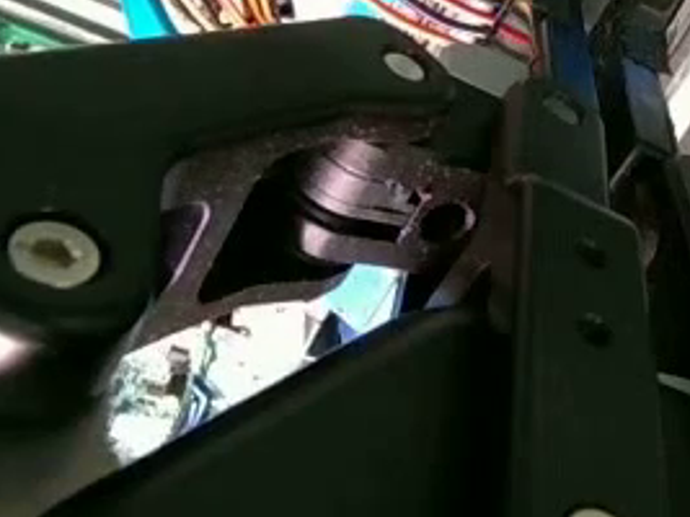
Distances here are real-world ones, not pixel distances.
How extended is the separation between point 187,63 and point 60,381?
3.4cm

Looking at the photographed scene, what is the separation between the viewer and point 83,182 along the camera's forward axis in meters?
0.08

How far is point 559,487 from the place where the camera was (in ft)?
0.23

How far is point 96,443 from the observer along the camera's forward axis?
0.08 meters

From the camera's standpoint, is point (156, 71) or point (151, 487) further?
point (156, 71)

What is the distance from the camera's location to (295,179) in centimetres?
10.8

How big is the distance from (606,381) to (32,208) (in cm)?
4.3

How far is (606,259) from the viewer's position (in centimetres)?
9.2

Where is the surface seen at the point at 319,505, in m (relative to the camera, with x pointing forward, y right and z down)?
(0.071, -0.001, 0.016)

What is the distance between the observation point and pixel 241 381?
38.2 cm

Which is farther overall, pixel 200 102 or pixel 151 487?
pixel 200 102

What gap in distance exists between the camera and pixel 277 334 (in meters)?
0.37

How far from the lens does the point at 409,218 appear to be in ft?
0.37

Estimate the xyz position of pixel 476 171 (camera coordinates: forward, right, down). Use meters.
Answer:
(0.112, 0.014, -0.009)

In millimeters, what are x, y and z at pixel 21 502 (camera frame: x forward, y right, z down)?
(71, -20, 15)

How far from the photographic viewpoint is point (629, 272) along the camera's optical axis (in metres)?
0.09

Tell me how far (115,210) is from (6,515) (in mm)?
21

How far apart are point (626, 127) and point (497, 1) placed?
0.140 ft

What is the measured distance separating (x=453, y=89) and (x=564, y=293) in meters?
0.04
